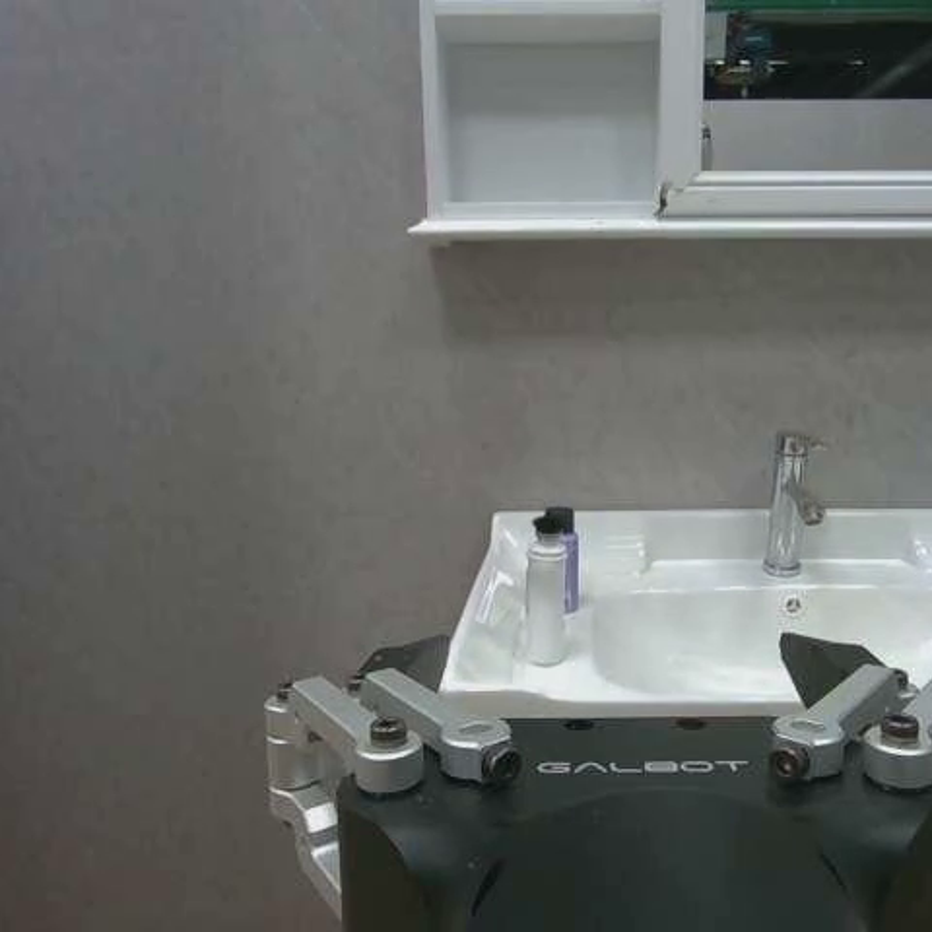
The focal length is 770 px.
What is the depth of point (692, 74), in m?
0.865
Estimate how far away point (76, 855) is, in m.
1.228
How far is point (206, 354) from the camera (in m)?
1.047
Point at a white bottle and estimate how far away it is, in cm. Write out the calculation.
Position in the image: (546, 554)
Edges: (545, 517), (545, 665)
Apparent size = 665 - 517 = 148 px
Real size ≈ 15.0 cm
Depth = focal length × real size / apparent size = 770 × 15.0 / 148 = 78.0 cm
